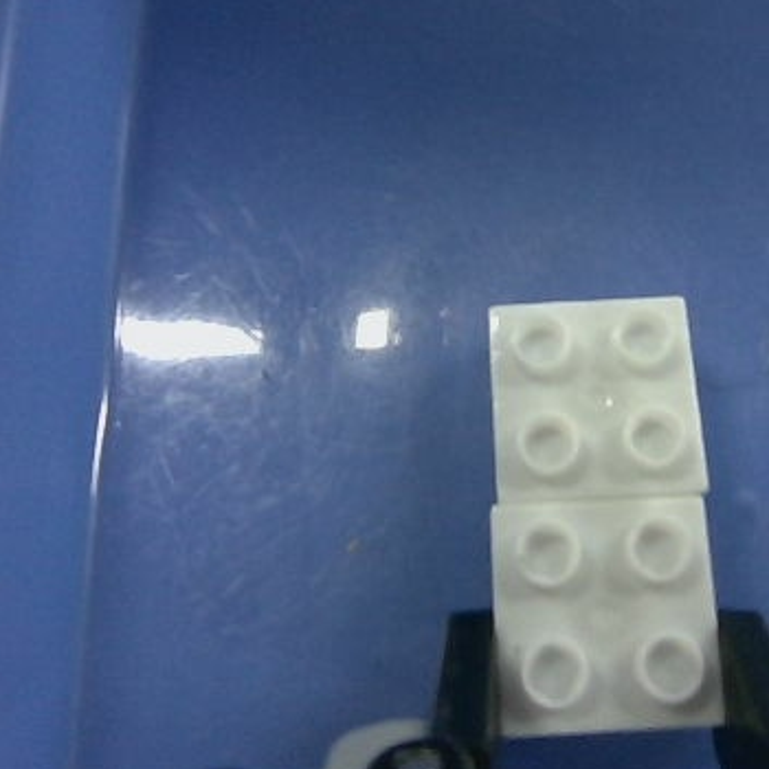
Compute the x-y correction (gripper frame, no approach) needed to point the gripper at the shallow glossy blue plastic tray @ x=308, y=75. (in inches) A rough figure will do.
The gripper should go 2in to the left and 4in up.
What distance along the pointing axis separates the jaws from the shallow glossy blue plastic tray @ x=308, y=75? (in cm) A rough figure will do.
About 6cm.
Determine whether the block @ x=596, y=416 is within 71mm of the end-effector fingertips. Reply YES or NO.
YES
